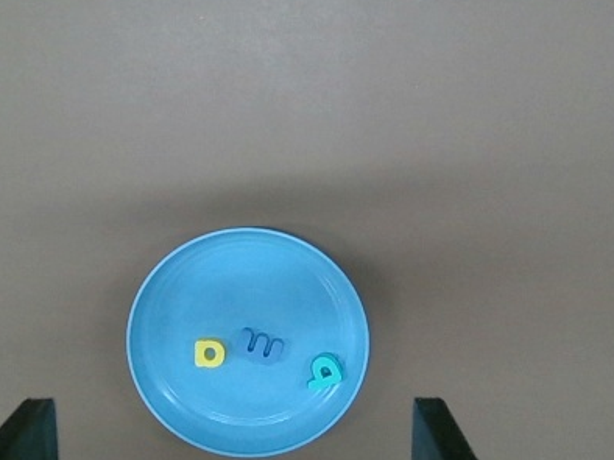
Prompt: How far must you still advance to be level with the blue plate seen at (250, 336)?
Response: Something like 0.340 meters.

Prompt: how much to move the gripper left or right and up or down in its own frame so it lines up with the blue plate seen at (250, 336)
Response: The gripper should go 0.011 meters left and 0.097 meters down.

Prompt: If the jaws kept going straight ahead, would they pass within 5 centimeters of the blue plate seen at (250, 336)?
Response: No

